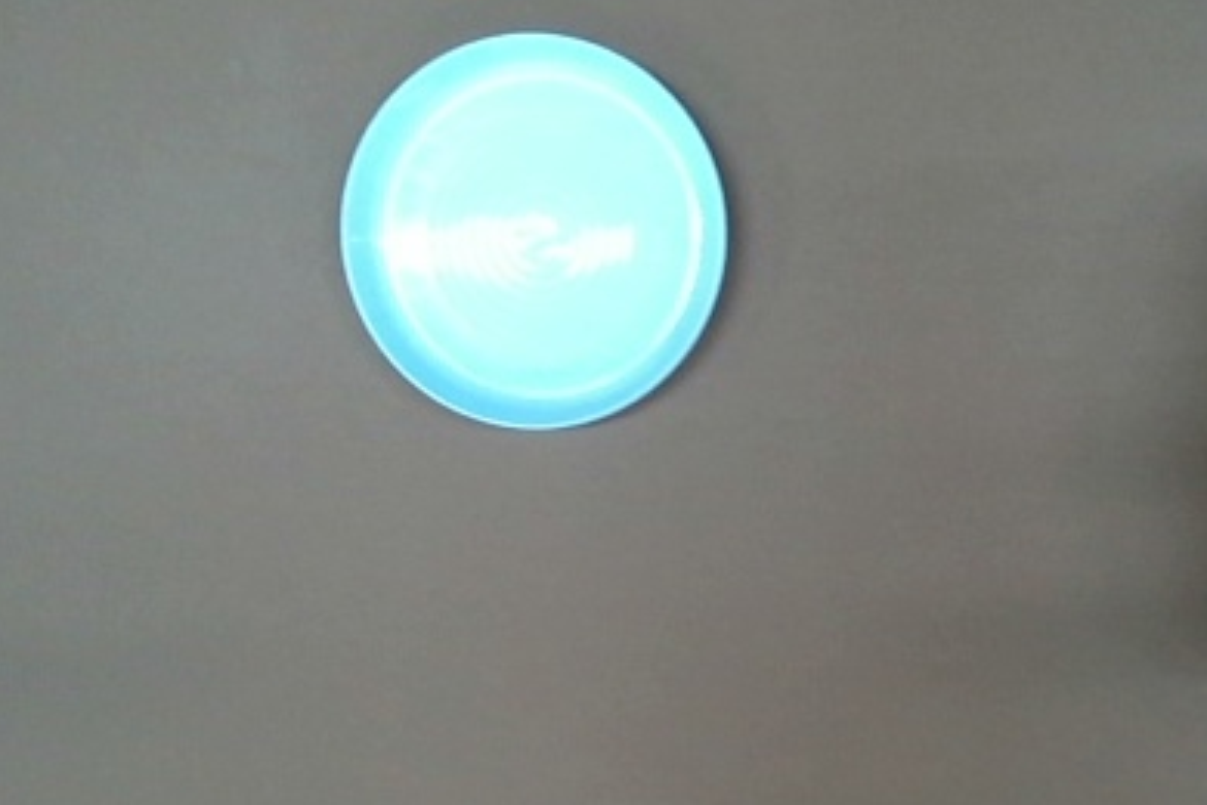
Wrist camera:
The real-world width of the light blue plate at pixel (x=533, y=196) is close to 18.5 centimeters.
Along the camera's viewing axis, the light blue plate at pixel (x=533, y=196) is 57.8 centimeters out.
